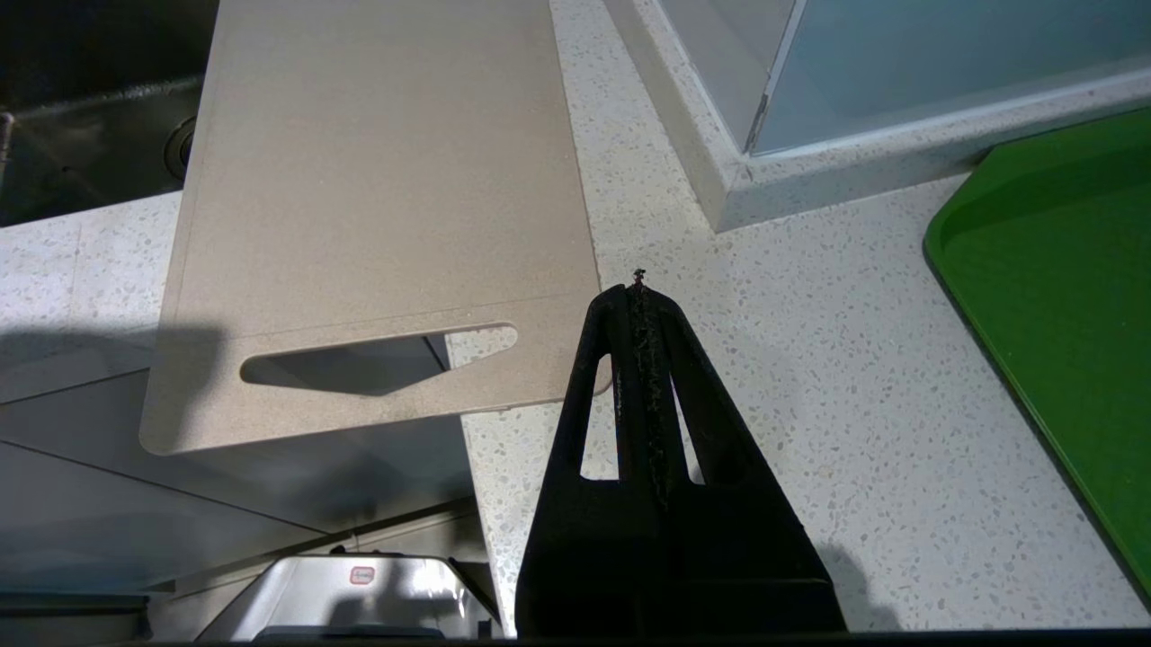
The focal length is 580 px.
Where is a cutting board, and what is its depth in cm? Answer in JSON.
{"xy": [378, 189], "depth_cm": 36.2}
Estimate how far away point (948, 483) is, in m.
0.28
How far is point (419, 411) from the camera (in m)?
0.31
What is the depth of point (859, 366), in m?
0.31
